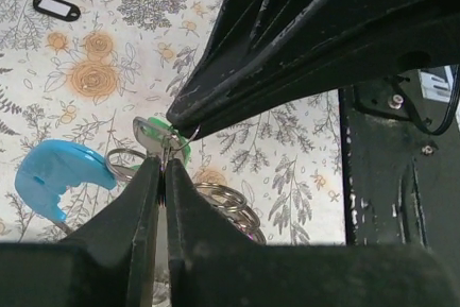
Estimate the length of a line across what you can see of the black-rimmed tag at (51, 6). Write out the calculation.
Real size: about 4.8 cm
Endpoints: (33, 0), (79, 15)
Size in the image = sqrt((79 - 33)^2 + (15 - 0)^2) = 48 px
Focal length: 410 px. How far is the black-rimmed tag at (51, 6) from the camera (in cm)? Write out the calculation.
Depth = focal length * real size / size in the image = 410 * 4.8 / 48 = 41.0 cm
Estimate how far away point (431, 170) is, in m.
0.368
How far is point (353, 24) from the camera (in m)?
0.113
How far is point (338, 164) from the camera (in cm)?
36.4
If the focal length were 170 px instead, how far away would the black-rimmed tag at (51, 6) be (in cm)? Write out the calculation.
Depth = focal length * real size / size in the image = 170 * 4.8 / 48 = 17.0 cm
